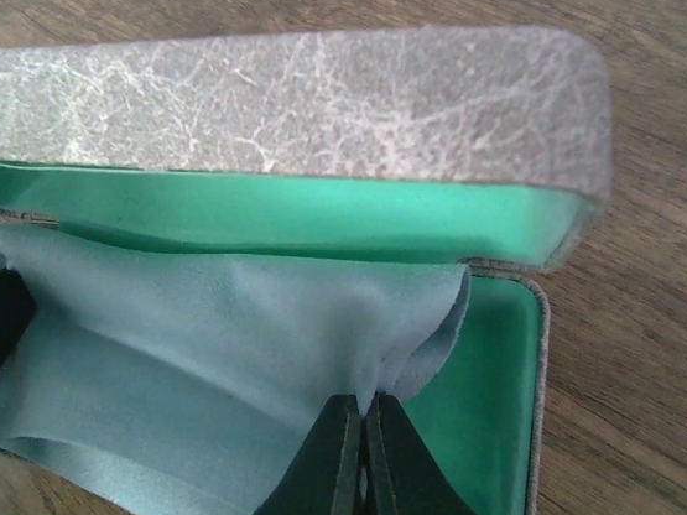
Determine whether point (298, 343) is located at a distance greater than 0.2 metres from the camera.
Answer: No.
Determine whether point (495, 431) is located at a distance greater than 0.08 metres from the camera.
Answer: Yes.
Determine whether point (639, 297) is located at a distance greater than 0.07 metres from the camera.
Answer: Yes.
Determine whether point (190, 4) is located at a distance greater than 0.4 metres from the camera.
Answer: No.
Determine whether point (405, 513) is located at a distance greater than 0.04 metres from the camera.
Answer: Yes.
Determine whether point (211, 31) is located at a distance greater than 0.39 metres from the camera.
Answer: No.
